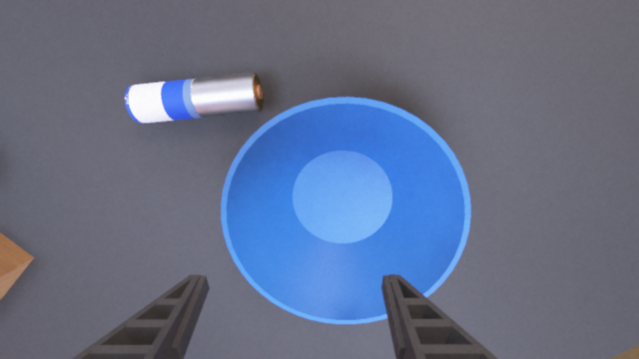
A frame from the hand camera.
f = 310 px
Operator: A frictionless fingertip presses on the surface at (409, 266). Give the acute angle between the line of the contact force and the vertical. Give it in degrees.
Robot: 50°
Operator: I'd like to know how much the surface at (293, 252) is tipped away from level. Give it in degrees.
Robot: 48°
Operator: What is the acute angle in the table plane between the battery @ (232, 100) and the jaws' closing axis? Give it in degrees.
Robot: 5°
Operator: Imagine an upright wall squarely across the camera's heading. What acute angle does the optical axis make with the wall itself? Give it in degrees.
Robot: 18°
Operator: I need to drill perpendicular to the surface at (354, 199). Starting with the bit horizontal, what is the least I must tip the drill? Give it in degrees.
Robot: 90°
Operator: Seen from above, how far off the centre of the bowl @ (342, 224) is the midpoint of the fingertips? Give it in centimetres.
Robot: 2 centimetres
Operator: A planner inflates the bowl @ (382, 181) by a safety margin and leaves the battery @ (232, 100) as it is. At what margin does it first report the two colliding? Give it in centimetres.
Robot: 2 centimetres
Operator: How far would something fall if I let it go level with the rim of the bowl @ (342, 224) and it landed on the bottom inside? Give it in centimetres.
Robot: 4 centimetres
